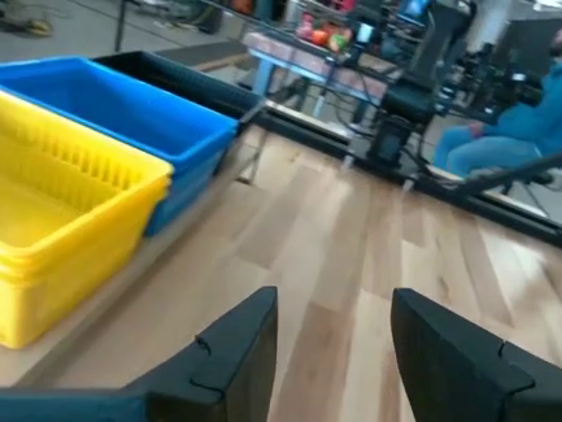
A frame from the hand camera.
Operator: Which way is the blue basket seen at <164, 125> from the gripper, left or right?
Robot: Left.
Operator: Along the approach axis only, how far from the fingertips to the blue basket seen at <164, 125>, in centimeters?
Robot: Roughly 27.7 cm ahead of the tips.
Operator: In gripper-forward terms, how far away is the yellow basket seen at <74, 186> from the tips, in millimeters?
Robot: 160 mm.
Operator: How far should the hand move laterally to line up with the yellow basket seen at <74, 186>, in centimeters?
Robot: Looks like 15.5 cm to the left.
